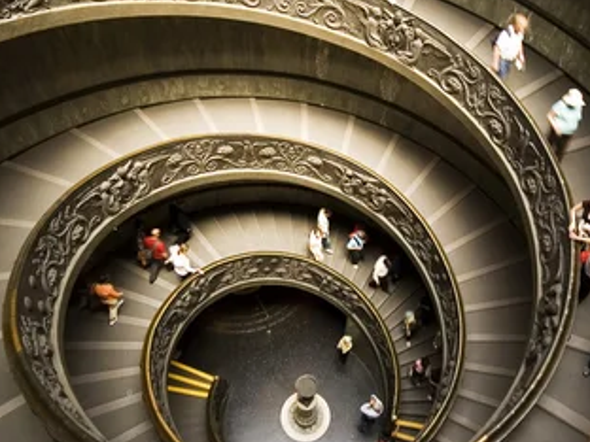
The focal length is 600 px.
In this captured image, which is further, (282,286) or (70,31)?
(282,286)

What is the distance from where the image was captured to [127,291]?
11.1m

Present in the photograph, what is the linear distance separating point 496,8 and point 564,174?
3016 mm

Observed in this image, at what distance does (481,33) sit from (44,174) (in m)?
6.78

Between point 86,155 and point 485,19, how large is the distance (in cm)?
642

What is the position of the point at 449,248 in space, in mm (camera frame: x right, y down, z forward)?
(2474, 432, 9449)

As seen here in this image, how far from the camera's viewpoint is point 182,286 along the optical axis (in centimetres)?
1104

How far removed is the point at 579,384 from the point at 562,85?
4267mm

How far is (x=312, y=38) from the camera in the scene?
9448 mm

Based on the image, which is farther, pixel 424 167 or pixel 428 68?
pixel 424 167

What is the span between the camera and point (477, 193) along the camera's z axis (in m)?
9.74

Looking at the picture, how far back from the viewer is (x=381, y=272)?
11.5 meters

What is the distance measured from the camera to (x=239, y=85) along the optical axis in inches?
416

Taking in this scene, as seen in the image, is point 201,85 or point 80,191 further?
point 201,85

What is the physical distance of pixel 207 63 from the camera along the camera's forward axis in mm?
10046

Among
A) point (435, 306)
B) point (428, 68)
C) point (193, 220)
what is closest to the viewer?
point (428, 68)

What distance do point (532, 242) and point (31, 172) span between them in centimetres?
705

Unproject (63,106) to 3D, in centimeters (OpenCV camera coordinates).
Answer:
(-353, -176, 932)

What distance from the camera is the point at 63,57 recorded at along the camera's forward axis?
8788 millimetres

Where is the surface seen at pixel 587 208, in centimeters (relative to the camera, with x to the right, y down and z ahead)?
(289, -12, 576)

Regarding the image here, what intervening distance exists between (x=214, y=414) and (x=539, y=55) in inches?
327

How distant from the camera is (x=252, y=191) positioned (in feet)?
39.5

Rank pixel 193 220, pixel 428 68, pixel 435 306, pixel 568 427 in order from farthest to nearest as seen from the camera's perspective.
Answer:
1. pixel 193 220
2. pixel 435 306
3. pixel 428 68
4. pixel 568 427
